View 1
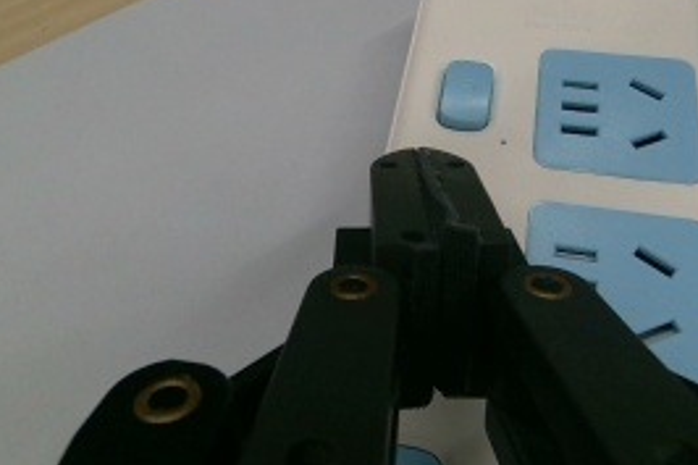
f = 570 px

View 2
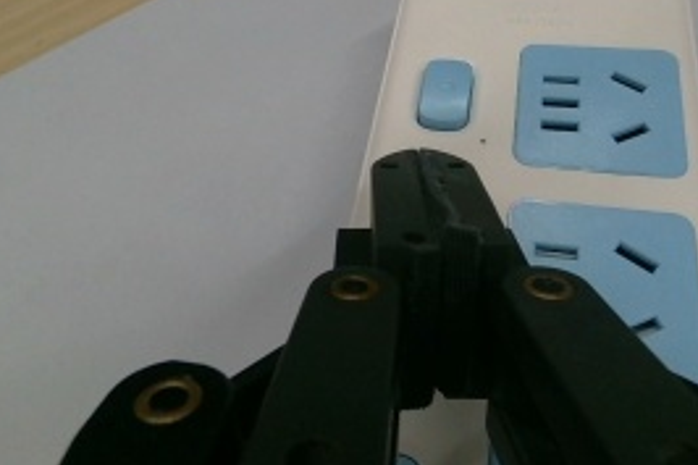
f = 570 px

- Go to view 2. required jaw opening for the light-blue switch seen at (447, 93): 12 millimetres
